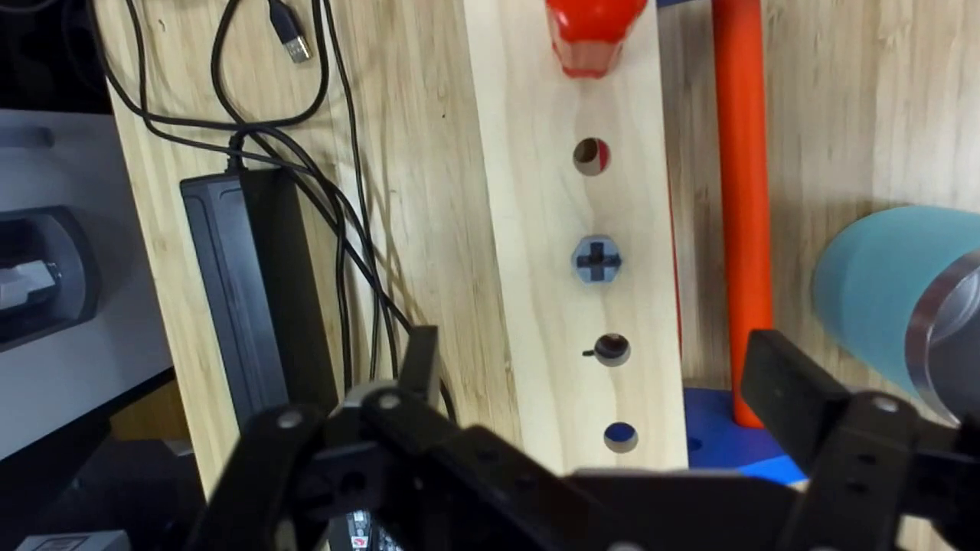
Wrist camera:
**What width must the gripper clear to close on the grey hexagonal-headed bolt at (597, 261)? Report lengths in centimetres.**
1.9 cm

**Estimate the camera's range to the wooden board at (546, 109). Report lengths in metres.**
0.214 m

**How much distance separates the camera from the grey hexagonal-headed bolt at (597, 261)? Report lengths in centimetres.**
22.1 cm

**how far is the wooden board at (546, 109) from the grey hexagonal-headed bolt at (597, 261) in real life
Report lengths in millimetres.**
62 mm

